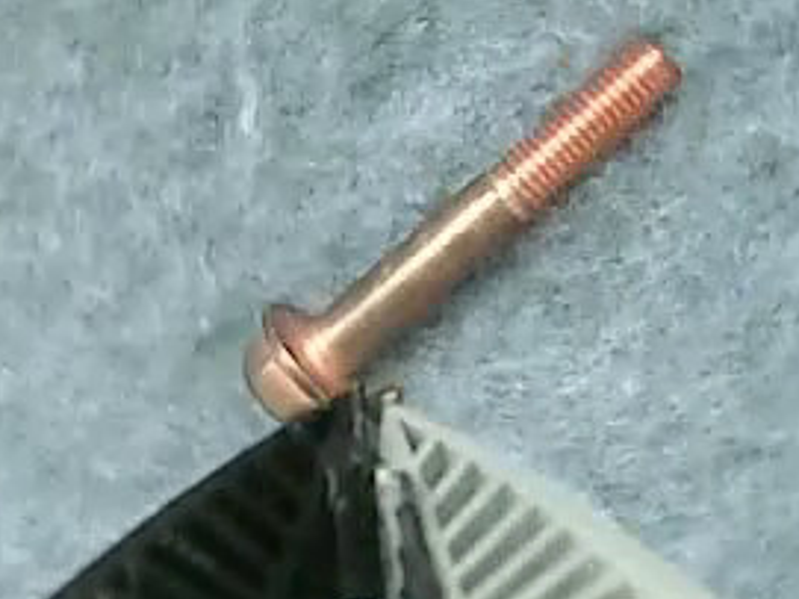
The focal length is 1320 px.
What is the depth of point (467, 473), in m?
0.117
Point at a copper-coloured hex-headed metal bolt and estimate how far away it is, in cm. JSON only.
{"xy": [305, 358], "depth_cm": 19.8}
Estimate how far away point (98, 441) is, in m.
0.208
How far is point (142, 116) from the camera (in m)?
0.192
